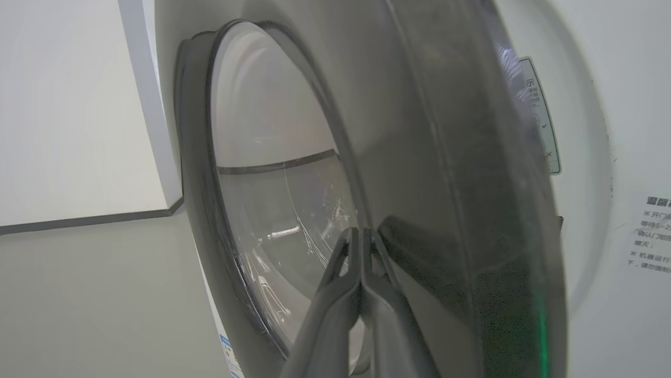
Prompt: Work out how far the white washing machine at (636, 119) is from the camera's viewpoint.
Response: 14.3 centimetres.

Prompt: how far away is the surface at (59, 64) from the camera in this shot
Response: 121.0 centimetres.

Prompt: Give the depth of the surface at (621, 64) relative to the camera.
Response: 14.0 centimetres.

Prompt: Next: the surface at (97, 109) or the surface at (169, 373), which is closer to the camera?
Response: The surface at (169, 373).

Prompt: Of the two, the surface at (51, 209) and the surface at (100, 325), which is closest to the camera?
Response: The surface at (100, 325).

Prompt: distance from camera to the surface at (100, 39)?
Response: 120.9 centimetres.

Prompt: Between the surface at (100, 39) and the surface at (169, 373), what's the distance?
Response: 127.1 centimetres.

